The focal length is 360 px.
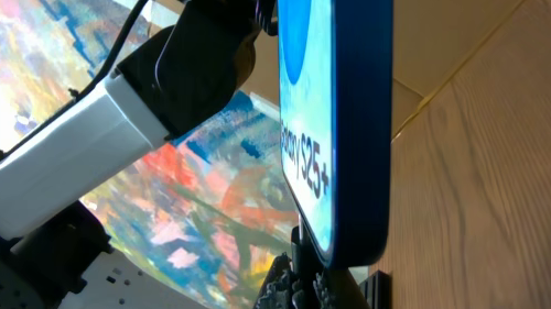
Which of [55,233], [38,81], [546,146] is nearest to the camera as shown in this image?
[55,233]

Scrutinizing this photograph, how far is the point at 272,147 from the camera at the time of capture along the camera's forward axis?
3.028 ft

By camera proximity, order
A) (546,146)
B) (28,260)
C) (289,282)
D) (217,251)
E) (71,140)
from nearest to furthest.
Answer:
1. (289,282)
2. (71,140)
3. (28,260)
4. (546,146)
5. (217,251)

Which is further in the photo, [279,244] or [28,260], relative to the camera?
[279,244]

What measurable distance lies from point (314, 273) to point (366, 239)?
3.5 centimetres

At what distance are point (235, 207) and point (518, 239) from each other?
82.6 centimetres

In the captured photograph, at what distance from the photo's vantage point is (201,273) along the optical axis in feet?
4.395

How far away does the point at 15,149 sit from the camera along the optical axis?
0.276 meters

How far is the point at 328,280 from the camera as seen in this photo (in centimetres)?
7.6

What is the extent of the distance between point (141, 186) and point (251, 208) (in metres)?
0.359

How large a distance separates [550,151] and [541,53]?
0.604ft

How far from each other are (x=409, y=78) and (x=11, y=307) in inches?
27.61

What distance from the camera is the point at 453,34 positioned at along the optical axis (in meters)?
0.649

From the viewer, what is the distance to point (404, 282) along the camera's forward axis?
19.48 inches

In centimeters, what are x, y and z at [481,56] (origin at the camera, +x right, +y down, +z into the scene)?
(37.6, -17.9, 62.5)

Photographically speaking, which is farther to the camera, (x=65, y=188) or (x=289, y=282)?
(x=65, y=188)

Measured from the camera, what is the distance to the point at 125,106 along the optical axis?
0.767 feet

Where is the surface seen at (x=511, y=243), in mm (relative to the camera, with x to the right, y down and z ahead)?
(247, 93, 358)

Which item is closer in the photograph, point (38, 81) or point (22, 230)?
point (22, 230)

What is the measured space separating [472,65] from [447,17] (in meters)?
0.100

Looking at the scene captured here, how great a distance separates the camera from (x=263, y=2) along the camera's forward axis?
186 millimetres

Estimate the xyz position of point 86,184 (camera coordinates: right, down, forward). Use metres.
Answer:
(-0.140, 0.022, 0.274)

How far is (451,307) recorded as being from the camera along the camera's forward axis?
15.34 inches
